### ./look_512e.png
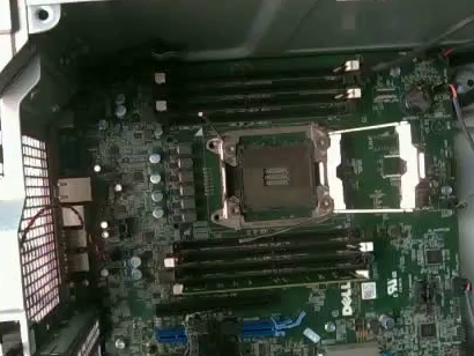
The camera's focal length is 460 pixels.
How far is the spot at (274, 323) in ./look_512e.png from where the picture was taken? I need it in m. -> 0.347 m
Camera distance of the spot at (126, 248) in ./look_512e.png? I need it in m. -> 0.342 m
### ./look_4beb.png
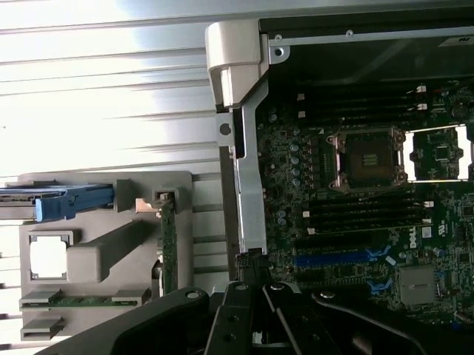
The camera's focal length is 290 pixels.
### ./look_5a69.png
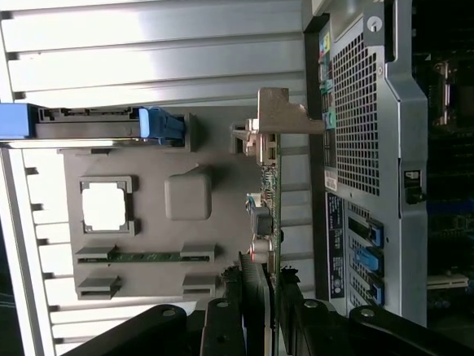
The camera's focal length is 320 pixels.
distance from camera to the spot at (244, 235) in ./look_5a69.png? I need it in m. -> 0.353 m
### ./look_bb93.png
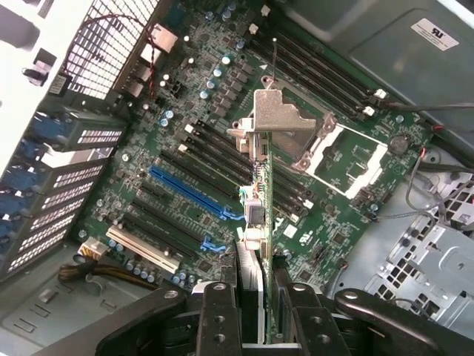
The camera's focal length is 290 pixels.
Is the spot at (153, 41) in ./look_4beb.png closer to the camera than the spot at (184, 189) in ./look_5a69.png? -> no
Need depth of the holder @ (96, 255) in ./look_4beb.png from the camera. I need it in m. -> 0.226 m
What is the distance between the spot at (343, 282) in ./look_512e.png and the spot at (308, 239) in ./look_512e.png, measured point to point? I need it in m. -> 0.044 m
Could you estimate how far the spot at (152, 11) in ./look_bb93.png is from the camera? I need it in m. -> 0.257 m
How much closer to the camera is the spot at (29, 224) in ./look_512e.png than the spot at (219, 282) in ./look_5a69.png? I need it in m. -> 0.128 m
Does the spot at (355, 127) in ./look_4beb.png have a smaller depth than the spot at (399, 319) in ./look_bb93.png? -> no
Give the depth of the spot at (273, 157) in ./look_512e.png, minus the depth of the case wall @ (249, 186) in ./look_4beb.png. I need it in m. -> 0.150 m
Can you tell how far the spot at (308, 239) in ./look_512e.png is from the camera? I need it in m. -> 0.357 m
